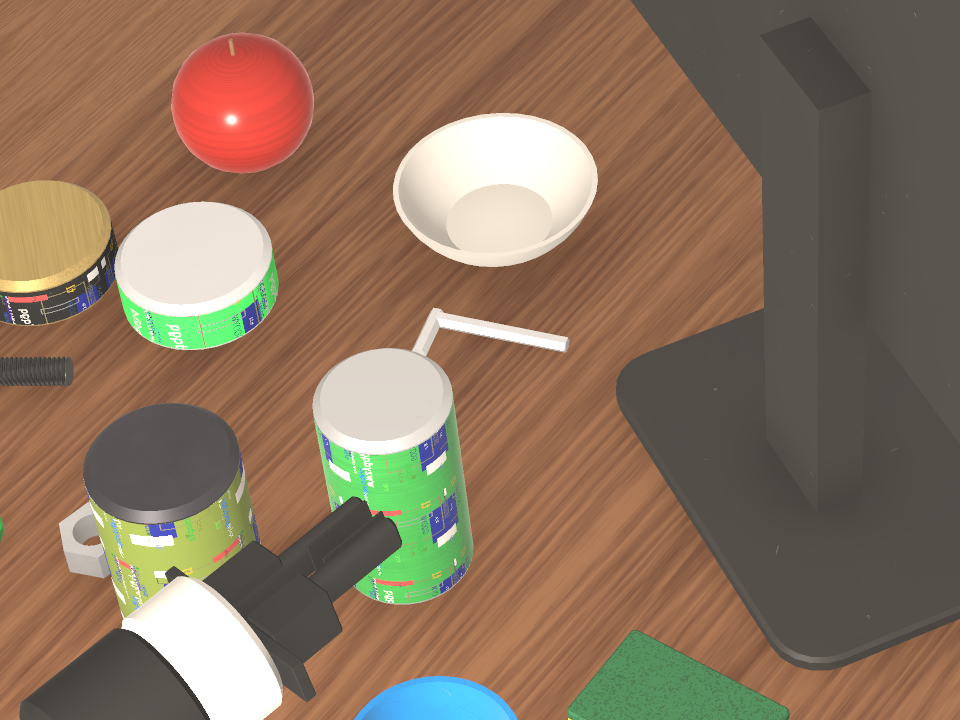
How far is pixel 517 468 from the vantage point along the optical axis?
1479 millimetres

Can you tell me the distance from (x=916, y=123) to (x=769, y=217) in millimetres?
146

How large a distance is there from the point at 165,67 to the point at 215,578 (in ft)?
5.309

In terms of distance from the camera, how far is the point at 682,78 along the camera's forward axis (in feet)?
5.463

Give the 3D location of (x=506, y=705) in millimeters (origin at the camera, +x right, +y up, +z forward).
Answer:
(11, -149, 1256)

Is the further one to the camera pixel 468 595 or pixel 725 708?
pixel 468 595

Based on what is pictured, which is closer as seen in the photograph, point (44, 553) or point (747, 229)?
point (44, 553)

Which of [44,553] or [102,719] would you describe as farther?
[44,553]

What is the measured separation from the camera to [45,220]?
157.9cm

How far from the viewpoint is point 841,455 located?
140.5cm

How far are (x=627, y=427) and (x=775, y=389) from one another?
0.099 meters

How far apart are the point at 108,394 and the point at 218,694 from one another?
340 mm

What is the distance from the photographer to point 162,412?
1.376 metres

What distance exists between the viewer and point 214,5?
114.29 inches

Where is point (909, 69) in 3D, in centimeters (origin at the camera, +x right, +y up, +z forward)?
(17.6, 11.9, 119.3)

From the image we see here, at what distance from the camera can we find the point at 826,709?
4.474 ft

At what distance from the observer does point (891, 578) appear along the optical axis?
1.400 meters
